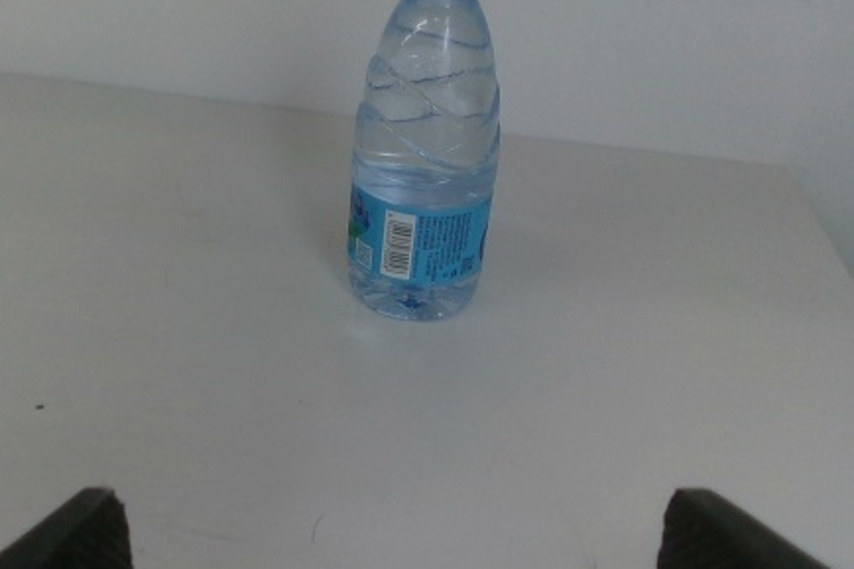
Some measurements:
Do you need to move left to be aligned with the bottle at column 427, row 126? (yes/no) No.
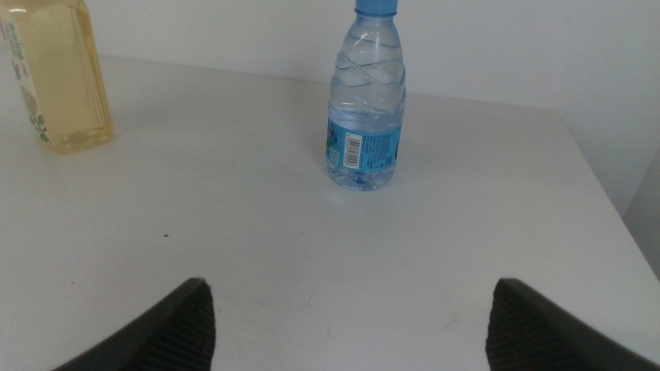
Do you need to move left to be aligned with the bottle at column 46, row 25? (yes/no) Yes.
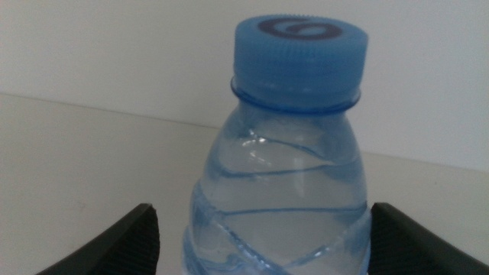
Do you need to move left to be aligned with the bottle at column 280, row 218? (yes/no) No.
